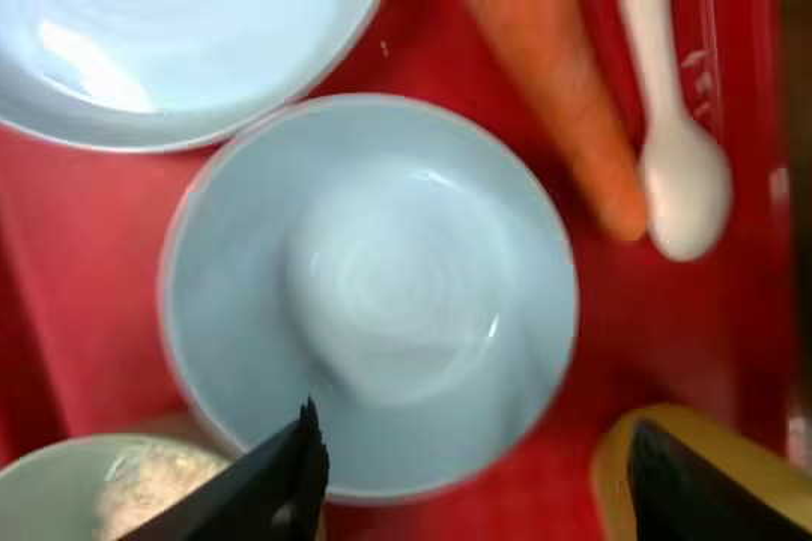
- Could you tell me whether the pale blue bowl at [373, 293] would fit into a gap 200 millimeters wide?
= yep
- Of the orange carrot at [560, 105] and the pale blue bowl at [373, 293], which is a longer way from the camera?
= pale blue bowl
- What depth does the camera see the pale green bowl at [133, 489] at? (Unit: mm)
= 188
